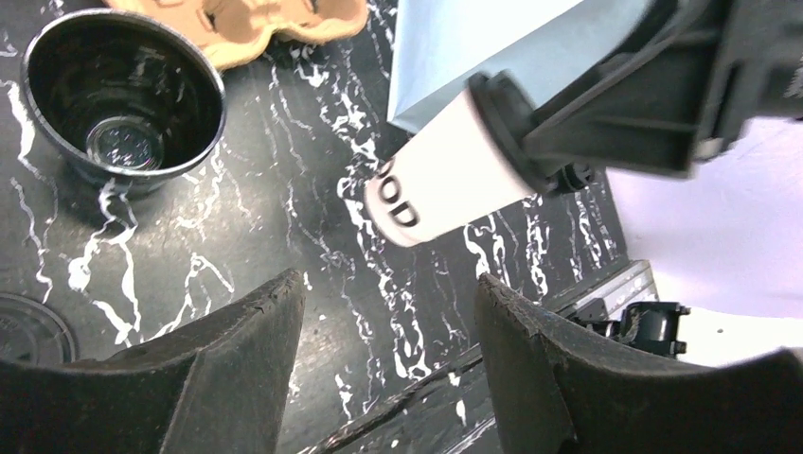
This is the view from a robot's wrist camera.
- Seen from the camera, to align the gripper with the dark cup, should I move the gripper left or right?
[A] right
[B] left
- B
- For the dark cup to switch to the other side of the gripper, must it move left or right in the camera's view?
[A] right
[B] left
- A
